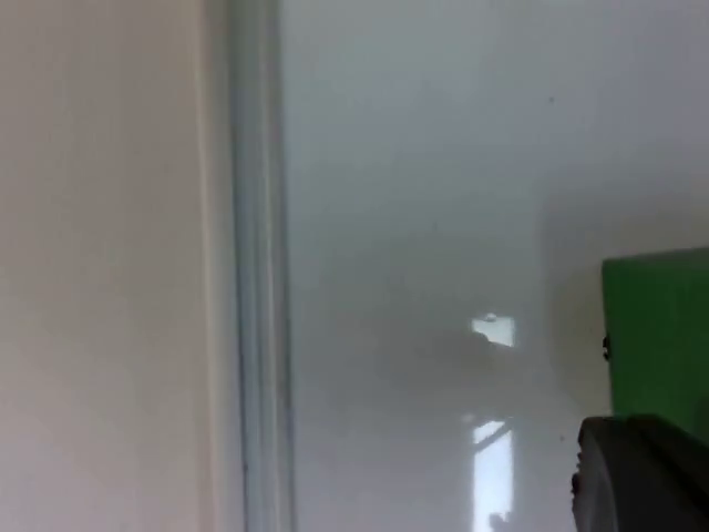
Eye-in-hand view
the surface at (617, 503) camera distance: 3.6 inches
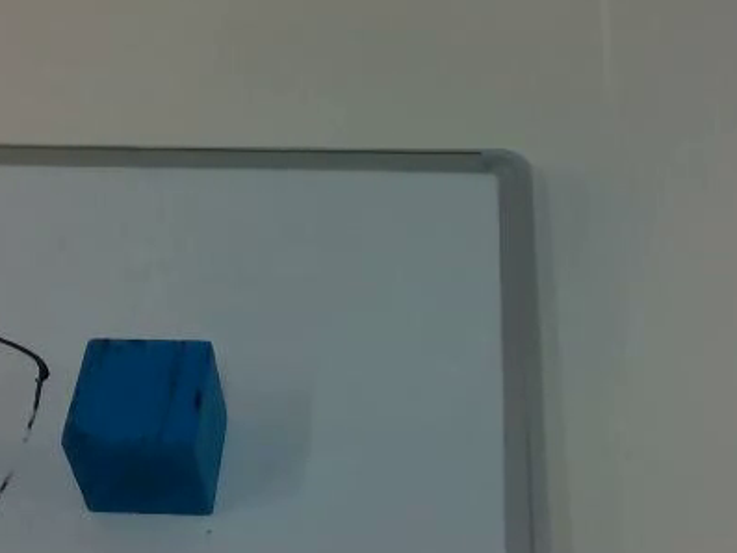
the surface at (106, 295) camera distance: 20.7 inches
